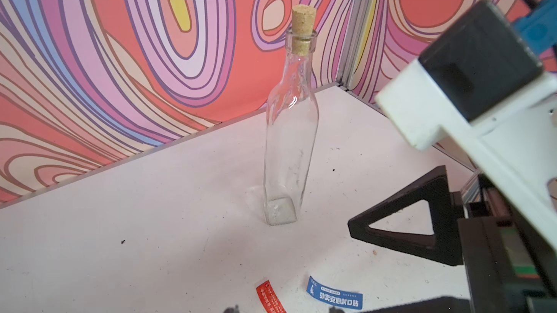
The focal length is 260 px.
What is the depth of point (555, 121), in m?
0.103
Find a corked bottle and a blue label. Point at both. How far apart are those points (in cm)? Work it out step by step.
Corked bottle: pixel (290, 142), depth ~ 30.2 cm
Blue label: pixel (334, 297), depth ~ 33.8 cm
Offset across the image ~ 19.5 cm
Depth offset = 33.8 - 30.2 = 3.6 cm
Distance = sqrt(offset across the image**2 + depth offset**2) = sqrt(19.5**2 + 3.6**2) = 19.8 cm
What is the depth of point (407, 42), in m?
0.620
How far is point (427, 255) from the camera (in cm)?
19.3
